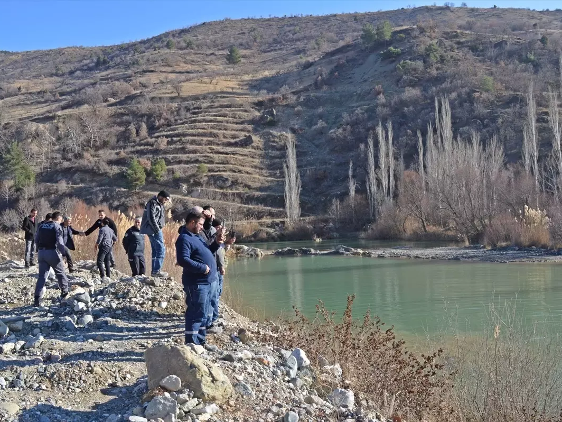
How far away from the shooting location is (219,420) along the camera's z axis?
4.38 meters

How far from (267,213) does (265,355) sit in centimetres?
4743

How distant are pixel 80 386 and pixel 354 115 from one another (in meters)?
63.3

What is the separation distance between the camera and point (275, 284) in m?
19.6

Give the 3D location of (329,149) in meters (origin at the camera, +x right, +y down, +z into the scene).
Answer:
(5.84, -7.30, 63.56)

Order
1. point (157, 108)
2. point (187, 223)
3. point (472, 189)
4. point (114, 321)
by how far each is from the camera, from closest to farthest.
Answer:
1. point (187, 223)
2. point (114, 321)
3. point (472, 189)
4. point (157, 108)

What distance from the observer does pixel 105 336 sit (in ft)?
22.4

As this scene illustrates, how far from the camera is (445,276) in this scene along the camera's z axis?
20.2m

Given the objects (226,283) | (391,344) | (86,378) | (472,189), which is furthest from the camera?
(472,189)

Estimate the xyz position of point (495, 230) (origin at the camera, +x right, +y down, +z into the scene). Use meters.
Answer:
(12.20, 1.10, 30.51)

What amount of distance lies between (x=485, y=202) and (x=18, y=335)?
33766mm

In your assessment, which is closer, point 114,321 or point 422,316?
point 114,321

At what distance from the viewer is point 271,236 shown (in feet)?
158

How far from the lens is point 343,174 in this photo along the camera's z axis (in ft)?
193

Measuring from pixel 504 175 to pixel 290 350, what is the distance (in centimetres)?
3507

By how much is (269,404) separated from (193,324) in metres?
1.59

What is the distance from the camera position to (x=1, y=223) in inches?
1750

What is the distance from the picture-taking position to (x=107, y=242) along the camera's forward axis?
11.1 meters

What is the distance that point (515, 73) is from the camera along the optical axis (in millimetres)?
63973

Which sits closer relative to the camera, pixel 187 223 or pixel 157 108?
pixel 187 223

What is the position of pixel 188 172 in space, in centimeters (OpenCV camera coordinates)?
(-1018, -429, 5827)

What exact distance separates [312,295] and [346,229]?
3352cm
